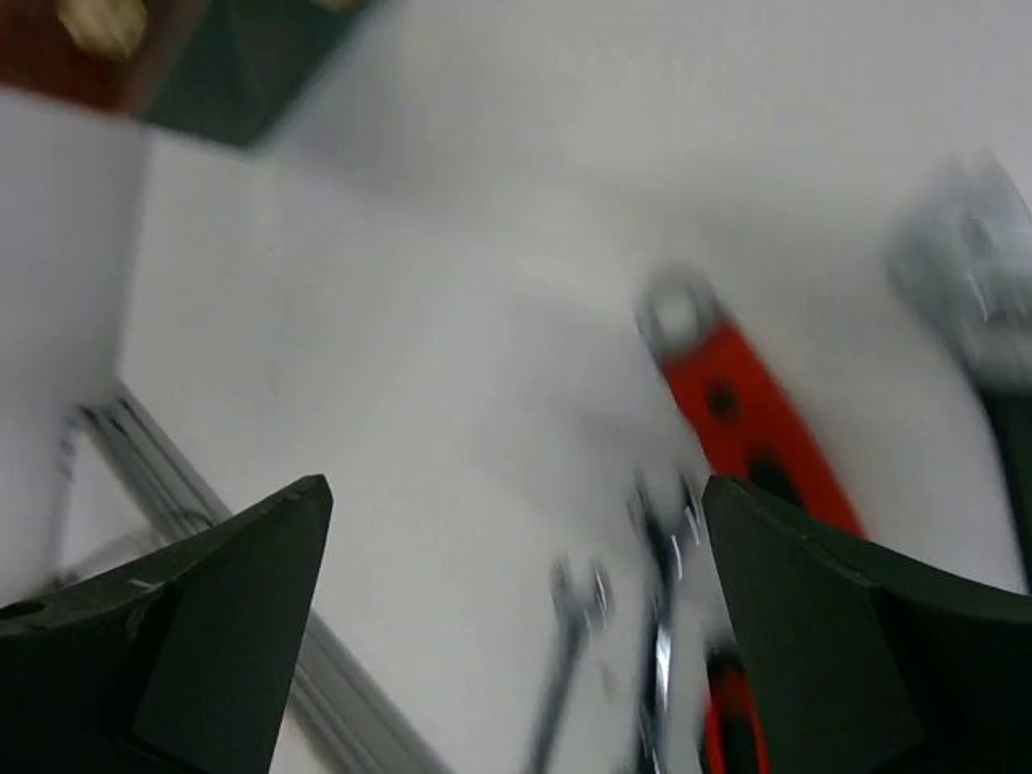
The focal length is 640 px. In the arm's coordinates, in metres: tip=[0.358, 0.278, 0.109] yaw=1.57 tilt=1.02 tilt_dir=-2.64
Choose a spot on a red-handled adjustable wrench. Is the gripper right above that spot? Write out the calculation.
Red-handled adjustable wrench: at (750, 420)
Where the gripper would land: (697, 453)
Gap right in the picture: about 0.021 m
Gap up in the picture: about 0.013 m
Picture right, in the arm's axes = (cos(yaw), sin(yaw)) = (cos(1.57), sin(1.57)) = (0.001, 1.000)
Picture up, in the arm's axes = (-sin(yaw), cos(yaw)) = (-1.000, 0.001)
Move = gap right * picture right + gap up * picture up = 0.021 * (0.001, 1.000) + 0.013 * (-1.000, 0.001) = (-0.013, 0.021) m
Target = tip + move = (0.358, 0.278) + (-0.013, 0.021) = (0.345, 0.299) m
Length of the move = sqrt((-0.013)^2 + 0.021^2) = 0.025 m
Lined up (within 0.02 m)? 0.025 >= 0.02, so no
